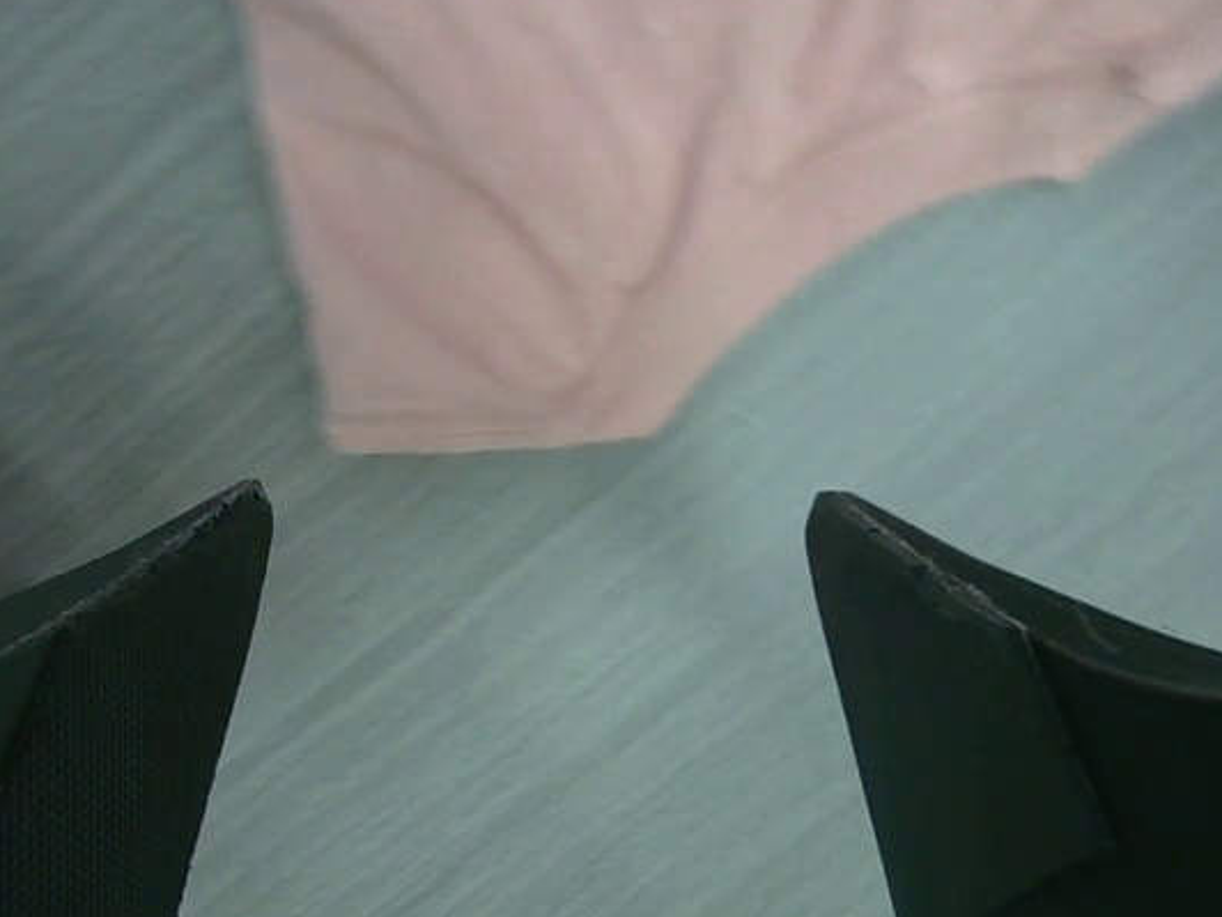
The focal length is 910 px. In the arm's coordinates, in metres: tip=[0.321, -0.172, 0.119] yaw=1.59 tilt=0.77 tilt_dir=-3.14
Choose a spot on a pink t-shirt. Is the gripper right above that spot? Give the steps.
Pink t-shirt: pixel (593, 90)
Spot straight below the gripper: (543, 430)
Gap right in the image ≈ 0.012 m
Gap up in the image ≈ 0.084 m
Image right, in the arm's axes = (cos(yaw), sin(yaw)) = (cos(1.59), sin(1.59)) = (-0.019, 1.000)
Image up, in the arm's axes = (-sin(yaw), cos(yaw)) = (-1.000, -0.019)
Move = gap right × image right + gap up × image up = 0.012 × (-0.019, 1.000) + 0.084 × (-1.000, -0.019) = (-0.084, 0.010) m
New position = tip + move = (0.321, -0.172) + (-0.084, 0.010) = (0.237, -0.162) m
Length of the move = √((-0.084)² + 0.010²) = 0.085 m
Lined up (within 0.02 m)? 0.085 ≥ 0.02, so no
